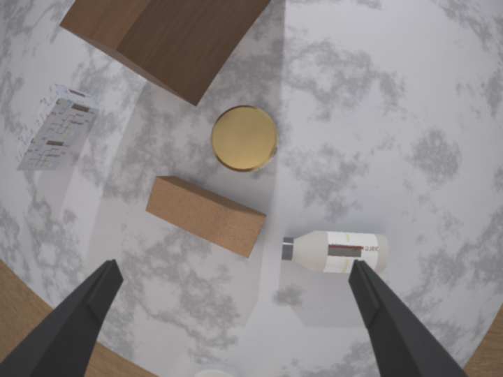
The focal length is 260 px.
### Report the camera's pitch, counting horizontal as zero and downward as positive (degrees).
82

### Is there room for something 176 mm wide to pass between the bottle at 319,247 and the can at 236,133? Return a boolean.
false

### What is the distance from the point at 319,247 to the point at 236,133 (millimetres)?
170

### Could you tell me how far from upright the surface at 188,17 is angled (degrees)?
0

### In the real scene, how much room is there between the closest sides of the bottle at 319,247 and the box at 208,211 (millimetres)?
30

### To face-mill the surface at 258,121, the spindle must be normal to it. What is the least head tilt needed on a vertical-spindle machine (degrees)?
0

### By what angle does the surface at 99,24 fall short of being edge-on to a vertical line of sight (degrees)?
90

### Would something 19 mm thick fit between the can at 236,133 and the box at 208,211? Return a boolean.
true

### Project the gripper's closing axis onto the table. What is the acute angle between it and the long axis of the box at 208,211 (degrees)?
23

